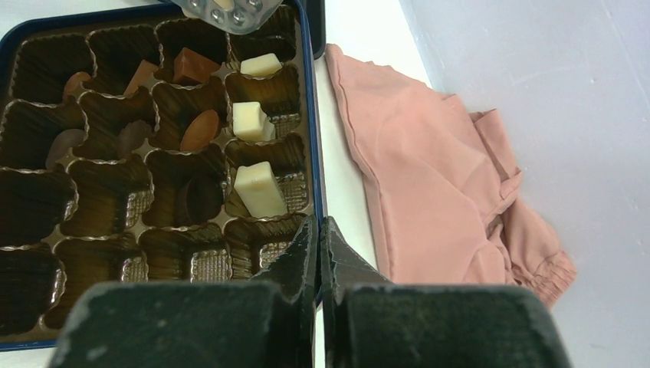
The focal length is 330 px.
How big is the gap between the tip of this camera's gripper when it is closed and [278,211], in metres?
0.046

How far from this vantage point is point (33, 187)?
0.605 ft

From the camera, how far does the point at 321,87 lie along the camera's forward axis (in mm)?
411

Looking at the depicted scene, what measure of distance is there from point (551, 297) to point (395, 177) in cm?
28.2

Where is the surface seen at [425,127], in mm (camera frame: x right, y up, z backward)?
(139, 79, -452)

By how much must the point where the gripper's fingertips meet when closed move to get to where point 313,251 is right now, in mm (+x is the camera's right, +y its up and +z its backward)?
(-1, -3, 49)

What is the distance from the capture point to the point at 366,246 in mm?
381

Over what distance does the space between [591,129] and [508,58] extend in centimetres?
15.6

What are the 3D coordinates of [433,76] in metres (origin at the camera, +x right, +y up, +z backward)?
(0.198, 0.195, -0.592)

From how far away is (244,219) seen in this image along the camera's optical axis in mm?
174

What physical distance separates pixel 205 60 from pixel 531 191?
0.518 m

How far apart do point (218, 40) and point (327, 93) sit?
0.220m

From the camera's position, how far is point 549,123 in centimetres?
48.6

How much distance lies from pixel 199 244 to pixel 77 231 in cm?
6.4

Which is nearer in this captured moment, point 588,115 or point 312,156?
point 312,156

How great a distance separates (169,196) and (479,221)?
38.4 cm

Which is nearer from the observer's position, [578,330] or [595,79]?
[595,79]

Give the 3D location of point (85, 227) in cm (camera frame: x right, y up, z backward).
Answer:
(-13.1, -2.3, -18.1)

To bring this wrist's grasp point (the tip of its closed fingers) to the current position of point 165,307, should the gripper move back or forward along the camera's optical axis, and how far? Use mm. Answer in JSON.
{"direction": "back", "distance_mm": 117}

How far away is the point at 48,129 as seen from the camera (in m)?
0.202

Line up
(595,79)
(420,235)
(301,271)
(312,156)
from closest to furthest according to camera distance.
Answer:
(301,271)
(312,156)
(420,235)
(595,79)

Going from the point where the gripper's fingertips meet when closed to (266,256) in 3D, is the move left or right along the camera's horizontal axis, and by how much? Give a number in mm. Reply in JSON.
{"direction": "left", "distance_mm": 32}

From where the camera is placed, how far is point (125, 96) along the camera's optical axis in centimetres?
19.7

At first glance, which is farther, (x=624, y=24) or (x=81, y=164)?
(x=624, y=24)

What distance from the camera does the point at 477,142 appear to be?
21.06 inches

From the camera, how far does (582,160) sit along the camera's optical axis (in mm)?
466

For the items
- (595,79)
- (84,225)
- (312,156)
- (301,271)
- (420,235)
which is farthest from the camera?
(595,79)
